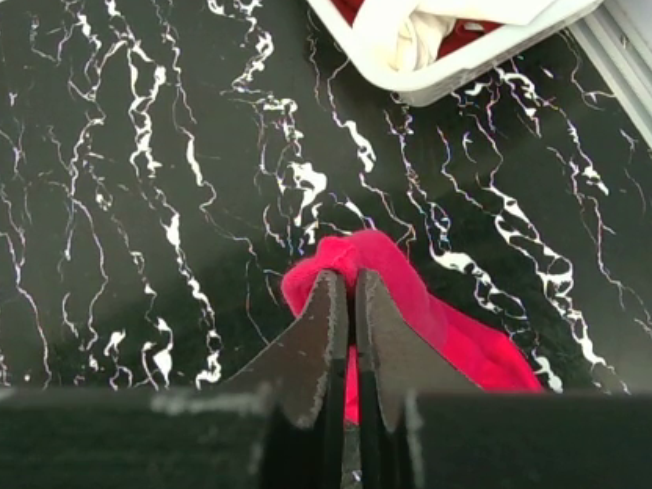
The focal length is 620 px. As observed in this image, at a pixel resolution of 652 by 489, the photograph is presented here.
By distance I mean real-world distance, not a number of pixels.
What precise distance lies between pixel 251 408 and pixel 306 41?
0.564 m

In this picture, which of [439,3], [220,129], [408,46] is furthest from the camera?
[220,129]

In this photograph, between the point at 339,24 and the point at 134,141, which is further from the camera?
the point at 134,141

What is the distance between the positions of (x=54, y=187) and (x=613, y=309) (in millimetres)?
493

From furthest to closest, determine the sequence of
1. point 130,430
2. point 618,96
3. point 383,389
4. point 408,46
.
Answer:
point 618,96, point 408,46, point 383,389, point 130,430

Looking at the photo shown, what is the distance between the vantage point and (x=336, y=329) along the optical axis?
4.14 inches

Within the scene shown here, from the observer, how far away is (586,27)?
0.511m

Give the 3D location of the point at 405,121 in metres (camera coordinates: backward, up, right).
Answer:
(-0.518, 0.105, 0.068)

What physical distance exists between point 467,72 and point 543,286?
17.7 cm

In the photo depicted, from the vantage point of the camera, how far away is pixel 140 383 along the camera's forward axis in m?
0.505

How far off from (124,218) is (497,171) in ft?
1.066

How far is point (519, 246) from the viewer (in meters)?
0.466

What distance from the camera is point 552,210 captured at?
468 millimetres

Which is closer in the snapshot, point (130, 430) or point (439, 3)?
point (130, 430)

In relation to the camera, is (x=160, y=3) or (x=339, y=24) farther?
(x=160, y=3)

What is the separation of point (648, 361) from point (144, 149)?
1.482ft

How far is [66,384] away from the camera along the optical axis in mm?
519

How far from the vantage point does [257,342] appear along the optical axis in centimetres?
49.2

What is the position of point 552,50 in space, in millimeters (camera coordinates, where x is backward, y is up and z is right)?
(-505, 165, 194)

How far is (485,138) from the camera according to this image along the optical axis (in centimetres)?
49.7

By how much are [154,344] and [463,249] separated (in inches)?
10.23

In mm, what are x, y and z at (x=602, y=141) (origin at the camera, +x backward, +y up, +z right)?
(-474, 82, 221)

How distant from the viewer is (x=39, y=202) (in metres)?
0.578
